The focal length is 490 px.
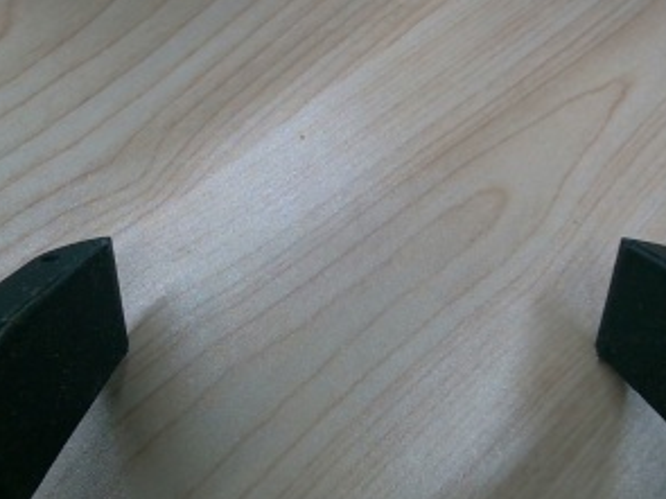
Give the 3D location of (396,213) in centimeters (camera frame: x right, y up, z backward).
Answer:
(1.4, 0.8, -10.8)

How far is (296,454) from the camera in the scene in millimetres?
87

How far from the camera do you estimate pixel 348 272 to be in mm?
102

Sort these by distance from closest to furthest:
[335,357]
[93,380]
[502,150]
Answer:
[93,380] → [335,357] → [502,150]

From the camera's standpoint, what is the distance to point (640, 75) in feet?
0.42

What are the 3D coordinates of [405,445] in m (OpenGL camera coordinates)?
(0.013, -0.035, -0.088)

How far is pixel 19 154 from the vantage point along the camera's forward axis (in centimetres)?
11.2

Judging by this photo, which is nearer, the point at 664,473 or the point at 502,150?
the point at 664,473

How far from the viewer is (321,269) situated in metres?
0.10

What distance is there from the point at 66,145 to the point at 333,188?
0.208 ft

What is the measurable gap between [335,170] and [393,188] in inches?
0.55

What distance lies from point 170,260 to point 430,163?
0.203 ft

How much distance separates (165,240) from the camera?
0.10m

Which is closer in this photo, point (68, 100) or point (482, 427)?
point (482, 427)

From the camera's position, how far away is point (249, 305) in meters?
0.10

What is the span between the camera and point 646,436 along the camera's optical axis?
90mm

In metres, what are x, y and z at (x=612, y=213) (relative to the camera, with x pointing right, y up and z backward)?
(0.062, 0.008, -0.110)

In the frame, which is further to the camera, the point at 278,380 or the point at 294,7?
the point at 294,7

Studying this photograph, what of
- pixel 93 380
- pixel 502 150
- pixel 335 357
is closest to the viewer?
pixel 93 380

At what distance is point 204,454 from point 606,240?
3.66 inches

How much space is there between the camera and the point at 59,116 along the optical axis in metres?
0.12

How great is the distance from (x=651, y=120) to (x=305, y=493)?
116mm

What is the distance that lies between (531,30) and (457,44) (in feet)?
0.07
